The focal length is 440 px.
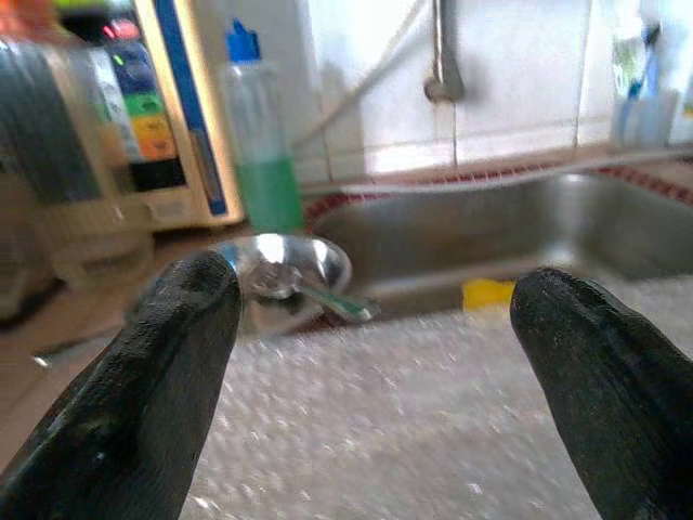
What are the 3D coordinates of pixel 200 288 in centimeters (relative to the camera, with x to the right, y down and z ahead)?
(-2.9, 0.5, 8.3)

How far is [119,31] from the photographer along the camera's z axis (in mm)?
379

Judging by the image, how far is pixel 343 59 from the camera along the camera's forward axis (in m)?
0.576

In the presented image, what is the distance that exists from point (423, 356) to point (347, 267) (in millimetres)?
105

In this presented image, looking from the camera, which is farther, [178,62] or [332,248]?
[178,62]

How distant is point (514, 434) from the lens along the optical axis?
0.619 feet

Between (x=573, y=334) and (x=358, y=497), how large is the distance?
13.0 centimetres

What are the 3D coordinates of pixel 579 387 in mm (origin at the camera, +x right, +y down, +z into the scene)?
(41, 23, 77)

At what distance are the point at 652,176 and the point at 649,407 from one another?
56.7cm

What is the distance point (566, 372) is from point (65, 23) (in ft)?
1.534

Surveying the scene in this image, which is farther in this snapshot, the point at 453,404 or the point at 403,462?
the point at 453,404

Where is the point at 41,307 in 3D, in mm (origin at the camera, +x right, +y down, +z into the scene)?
(-273, 41, 382)

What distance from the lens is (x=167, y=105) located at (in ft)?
1.342

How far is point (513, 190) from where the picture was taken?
23.07 inches

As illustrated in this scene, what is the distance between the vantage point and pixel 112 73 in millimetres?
392

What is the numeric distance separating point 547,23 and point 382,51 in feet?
0.766

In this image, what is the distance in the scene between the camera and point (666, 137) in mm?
576

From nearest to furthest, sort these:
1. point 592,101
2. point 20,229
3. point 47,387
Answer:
point 47,387
point 20,229
point 592,101

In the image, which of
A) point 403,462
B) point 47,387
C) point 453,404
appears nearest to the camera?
point 403,462

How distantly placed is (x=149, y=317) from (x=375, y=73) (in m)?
0.581

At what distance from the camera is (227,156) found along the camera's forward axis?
43.7 centimetres

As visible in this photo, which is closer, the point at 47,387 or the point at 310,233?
the point at 47,387

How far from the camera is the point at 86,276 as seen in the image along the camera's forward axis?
403 millimetres
